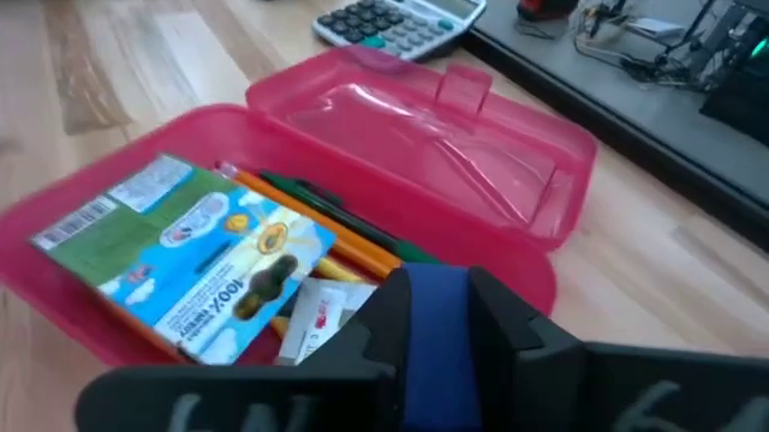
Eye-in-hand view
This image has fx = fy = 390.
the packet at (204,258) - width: 7.4 centimetres
